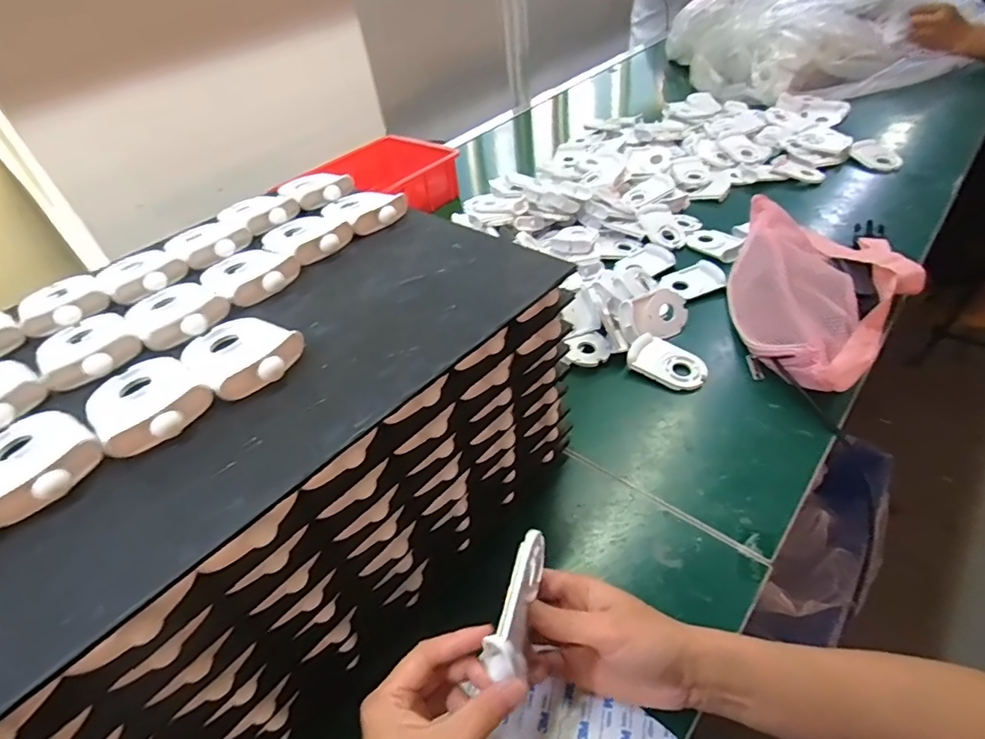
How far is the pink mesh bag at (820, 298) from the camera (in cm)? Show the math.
Edge pixels: (749, 215), (926, 281)
True span ≈ 22.3 cm
Span in the image = √((926 − 749)² + (281 − 215)²) = 189 px
Focal length ≈ 520 px
Distance = focal length × true span ÷ span in the image = 520 × 22.3 ÷ 189 = 61.4 cm
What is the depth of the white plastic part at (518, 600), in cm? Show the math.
Edge pixels: (529, 529), (506, 679)
True span ≈ 9.7 cm
Span in the image = √((529 − 506)² + (679 − 529)²) = 152 px
Distance = focal length × true span ÷ span in the image = 520 × 9.7 ÷ 152 = 33.2 cm
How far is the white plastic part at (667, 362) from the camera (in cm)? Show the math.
Edge pixels: (630, 346), (703, 382)
True span ≈ 9.4 cm
Span in the image = √((703 − 630)² + (382 − 346)²) = 81 px
Distance = focal length × true span ÷ span in the image = 520 × 9.4 ÷ 81 = 60.3 cm
